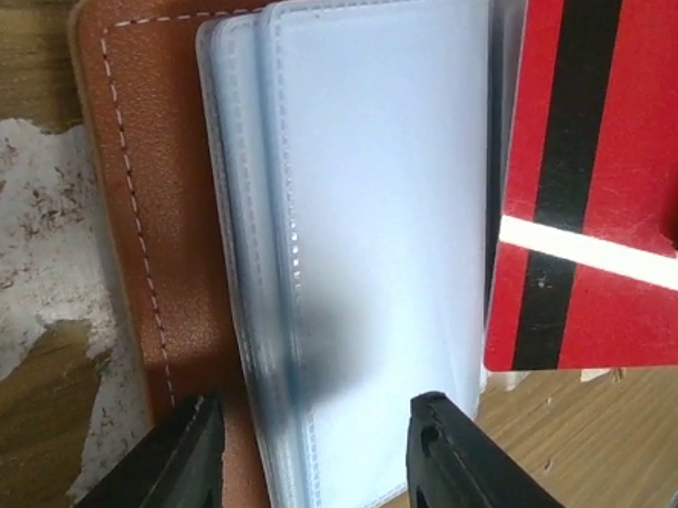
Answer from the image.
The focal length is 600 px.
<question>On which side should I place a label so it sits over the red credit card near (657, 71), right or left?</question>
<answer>right</answer>
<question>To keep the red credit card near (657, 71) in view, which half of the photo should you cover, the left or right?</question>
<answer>left</answer>
